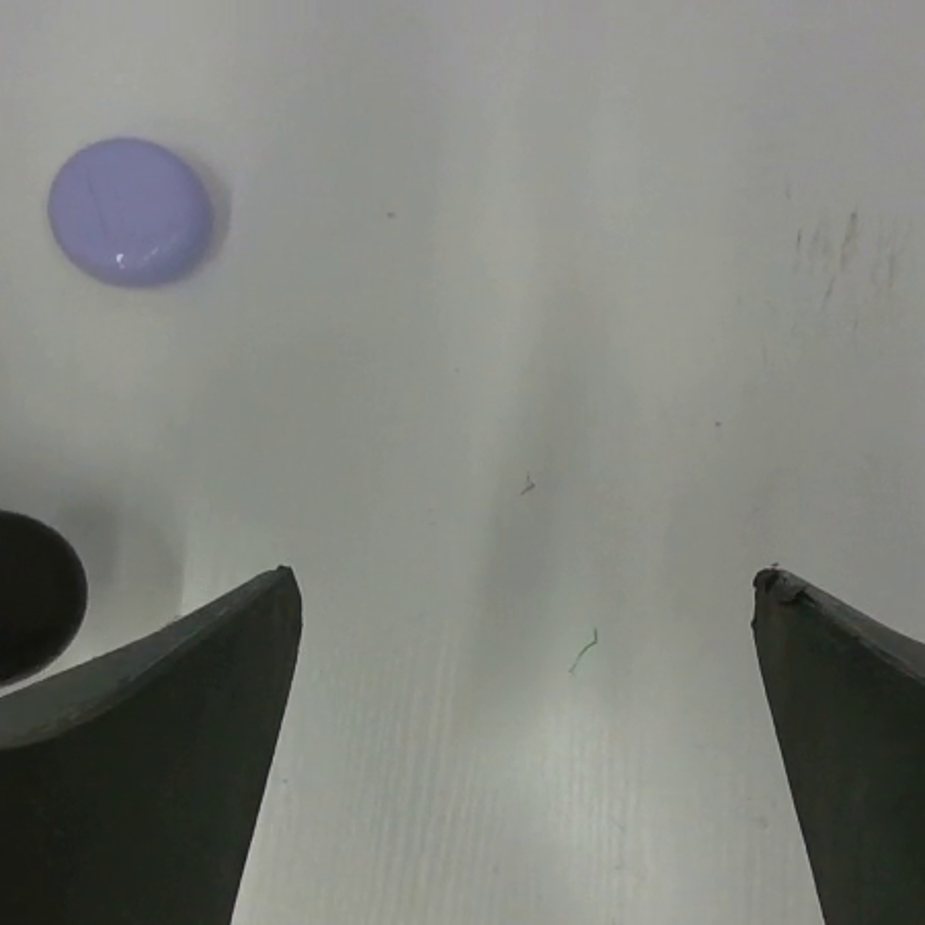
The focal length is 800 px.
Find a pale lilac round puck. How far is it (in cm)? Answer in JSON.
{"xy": [128, 204], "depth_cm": 25.5}
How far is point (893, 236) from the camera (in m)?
0.298
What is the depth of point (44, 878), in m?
0.071
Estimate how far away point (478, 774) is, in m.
0.263
